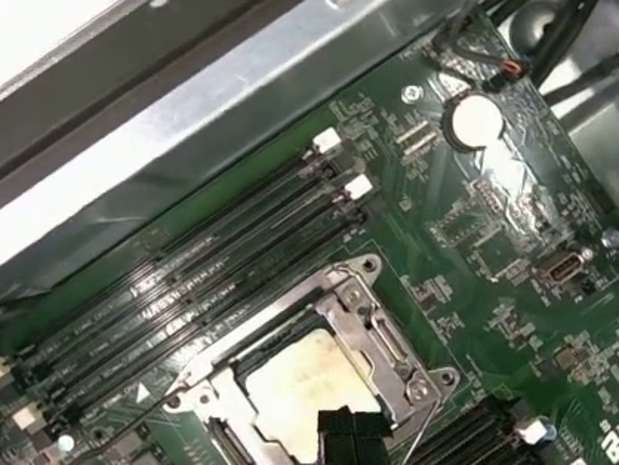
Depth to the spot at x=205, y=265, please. Approximately 233 millimetres
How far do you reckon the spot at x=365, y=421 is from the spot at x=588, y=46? Approximately 196 millimetres
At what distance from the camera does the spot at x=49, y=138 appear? Approximately 82 millimetres
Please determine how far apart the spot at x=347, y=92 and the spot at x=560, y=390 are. Approximately 151 millimetres
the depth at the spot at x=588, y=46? Approximately 252 millimetres
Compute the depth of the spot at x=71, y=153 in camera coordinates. Approximately 83 millimetres
